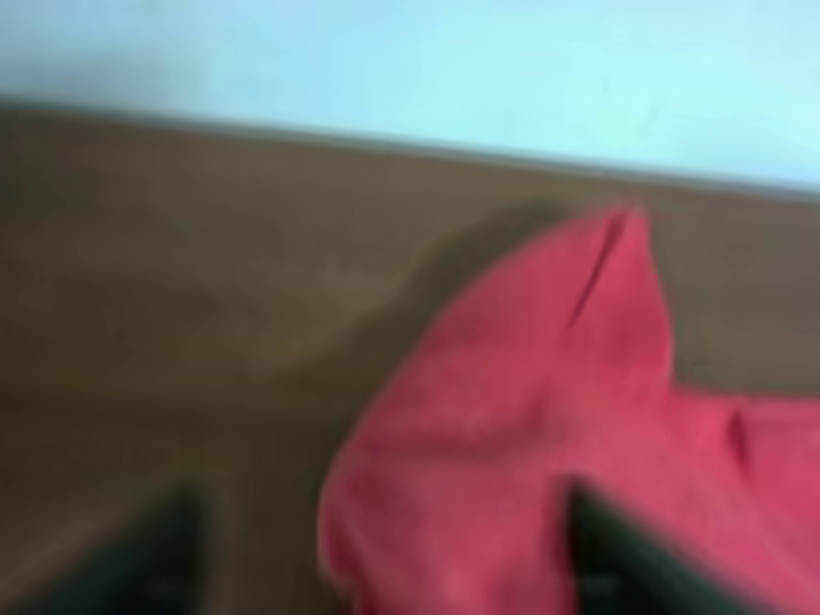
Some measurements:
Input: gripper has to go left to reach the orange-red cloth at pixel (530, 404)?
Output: no
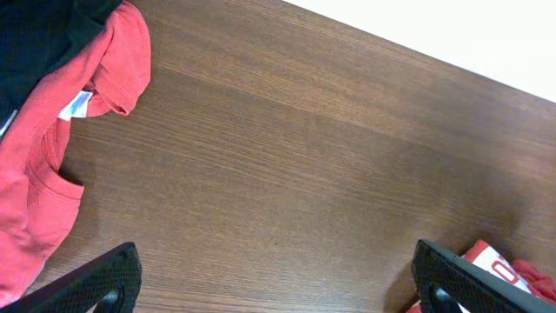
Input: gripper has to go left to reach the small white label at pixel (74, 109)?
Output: yes
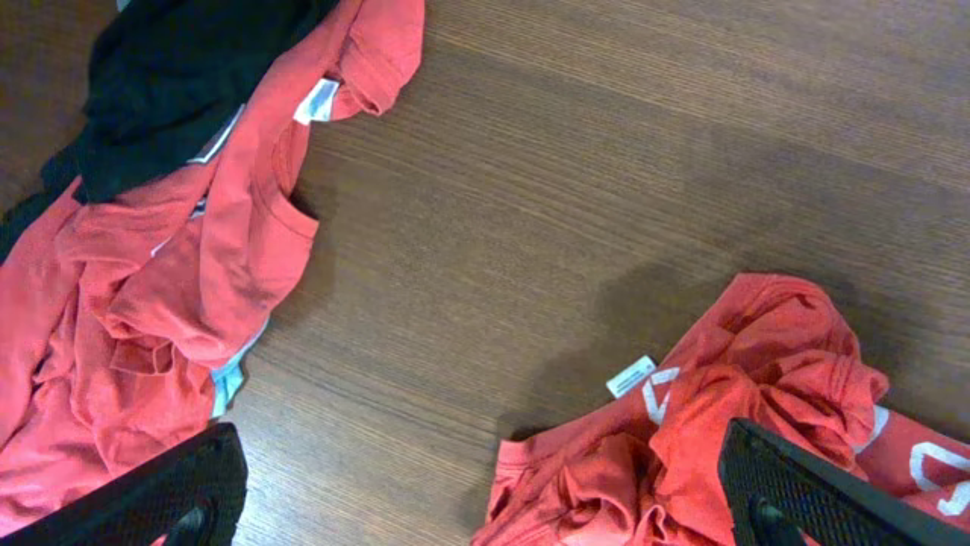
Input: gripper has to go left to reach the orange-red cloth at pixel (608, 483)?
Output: no
